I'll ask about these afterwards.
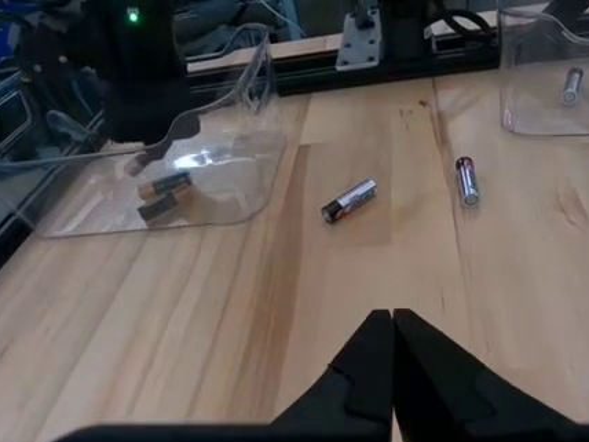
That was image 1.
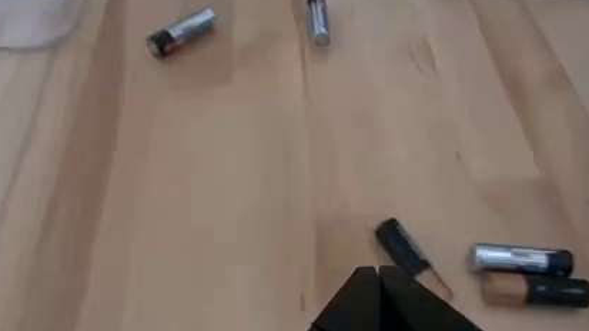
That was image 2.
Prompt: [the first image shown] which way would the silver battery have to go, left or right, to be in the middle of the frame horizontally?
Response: left

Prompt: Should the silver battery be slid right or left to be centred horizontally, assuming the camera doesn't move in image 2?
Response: right

